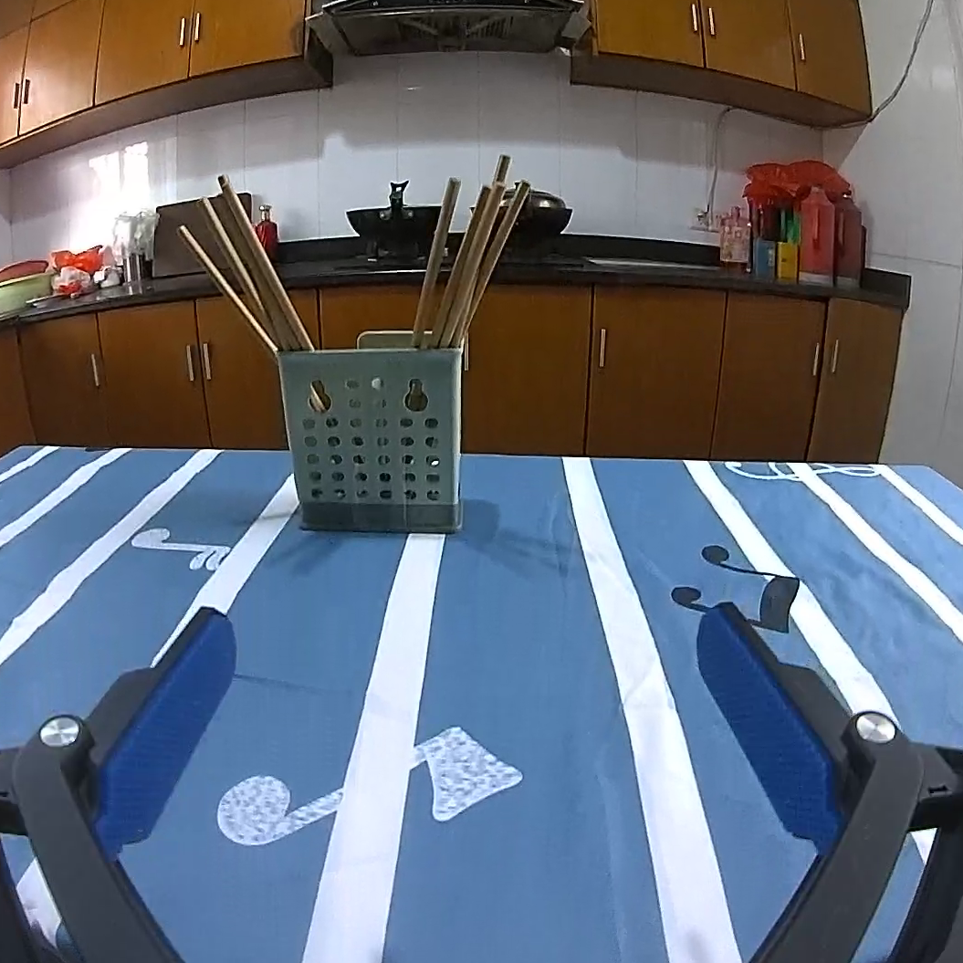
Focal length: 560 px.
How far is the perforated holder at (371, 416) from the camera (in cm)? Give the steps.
Real size: about 12.9 cm
Edges: (287, 432), (460, 432)
Apparent size = 460 - 287 = 173 px
Depth = focal length * real size / apparent size = 560 * 12.9 / 173 = 41.8 cm
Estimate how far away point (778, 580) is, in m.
0.36
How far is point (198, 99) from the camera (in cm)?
161.1
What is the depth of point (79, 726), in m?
0.06
